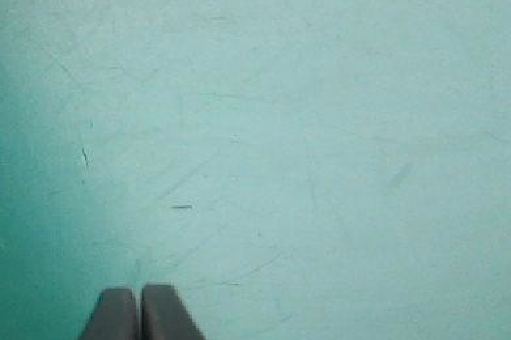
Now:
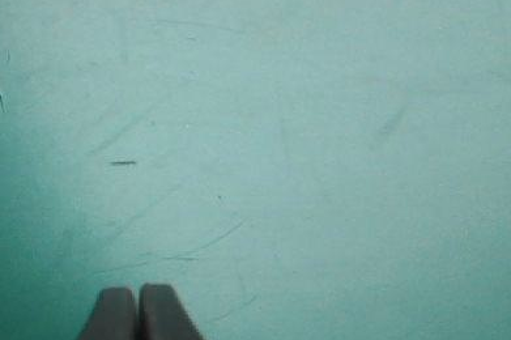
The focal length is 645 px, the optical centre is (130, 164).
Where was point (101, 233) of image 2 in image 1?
[164, 263]
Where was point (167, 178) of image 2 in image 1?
[217, 219]
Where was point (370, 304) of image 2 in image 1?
[385, 322]
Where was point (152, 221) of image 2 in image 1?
[205, 254]
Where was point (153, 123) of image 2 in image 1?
[205, 175]
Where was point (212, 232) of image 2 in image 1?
[253, 262]
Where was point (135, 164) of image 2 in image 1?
[191, 208]
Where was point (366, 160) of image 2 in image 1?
[380, 205]
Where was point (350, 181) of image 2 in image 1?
[367, 222]
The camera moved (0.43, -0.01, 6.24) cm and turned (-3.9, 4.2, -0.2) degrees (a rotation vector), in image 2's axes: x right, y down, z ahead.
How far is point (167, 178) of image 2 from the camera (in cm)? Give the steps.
Match in image 1: (217, 219)
Lens distortion: small
Corrected for the turn = (217, 219) rotated by (3.9, -4.2, 0.2) degrees = (169, 175)
Disparity in y = 175 - 178 = -3 px, too small to triangulate
Depth by eye ≈ 23.1 cm
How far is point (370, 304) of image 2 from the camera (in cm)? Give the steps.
Match in image 1: (385, 322)
Lens distortion: small
Corrected for the turn = (385, 322) rotated by (3.9, -4.2, 0.2) degrees = (328, 274)
Disparity in x = 328 - 370 = -42 px
Pixels from centre = 328 - 130 = 198 px
Depth = (focal length · move right - pixels from centre · move ahead) / disparity = (645 · 0.43 - 198 · 6.24) / (-42) = (277.35 - 1235.52) / (-42) = -958.17 / (-42) = 22.8 cm
